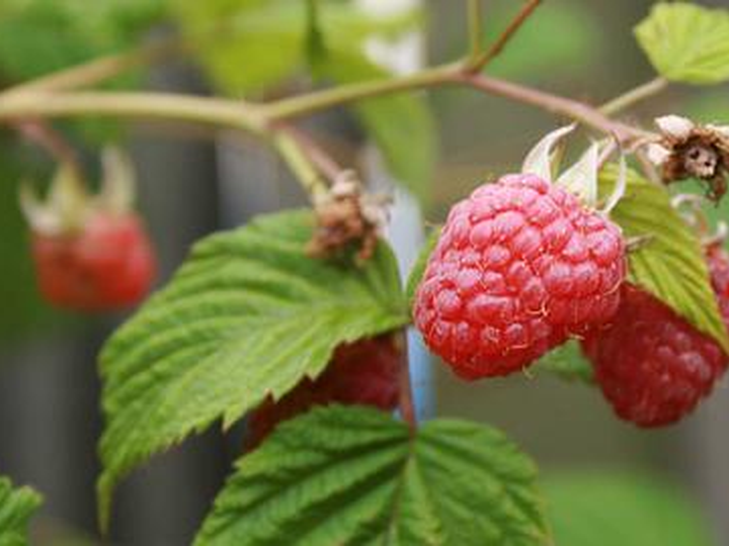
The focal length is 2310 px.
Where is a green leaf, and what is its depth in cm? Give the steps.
Position in the image: (233, 334)
Opposite edges: (100, 443), (383, 245)
Size in pixels = sqrt((383 - 100)^2 + (443 - 245)^2) = 345 px
Real size ≈ 3.9 cm
Distance from the camera = focal length * real size / size in pixels = 2310 * 3.9 / 345 = 26.1 cm
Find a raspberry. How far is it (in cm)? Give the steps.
Position in the image: (517, 276)
Opposite edges: (428, 344), (600, 215)
Size in pixels = sqrt((600 - 428)^2 + (344 - 215)^2) = 215 px
Real size ≈ 2.1 cm
Distance from the camera = focal length * real size / size in pixels = 2310 * 2.1 / 215 = 22.6 cm
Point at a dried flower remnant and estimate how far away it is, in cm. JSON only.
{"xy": [699, 152], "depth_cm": 22.8}
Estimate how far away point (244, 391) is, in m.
0.245
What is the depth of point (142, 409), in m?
0.254
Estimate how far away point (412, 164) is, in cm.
35.9
